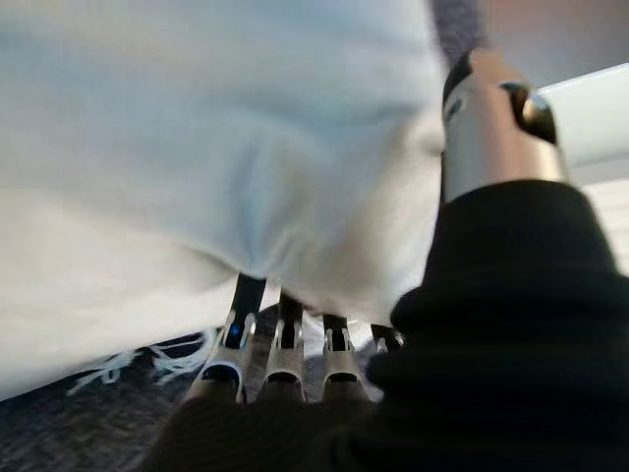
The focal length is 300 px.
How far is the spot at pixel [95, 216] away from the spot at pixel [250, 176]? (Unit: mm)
72
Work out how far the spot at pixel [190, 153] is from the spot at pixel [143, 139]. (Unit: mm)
20
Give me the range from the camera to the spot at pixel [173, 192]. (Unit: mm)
145
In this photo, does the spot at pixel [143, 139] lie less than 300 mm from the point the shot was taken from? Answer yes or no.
yes
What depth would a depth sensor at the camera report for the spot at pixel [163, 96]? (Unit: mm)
136
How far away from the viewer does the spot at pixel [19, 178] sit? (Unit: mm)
123
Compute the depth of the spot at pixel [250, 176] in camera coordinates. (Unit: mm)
147
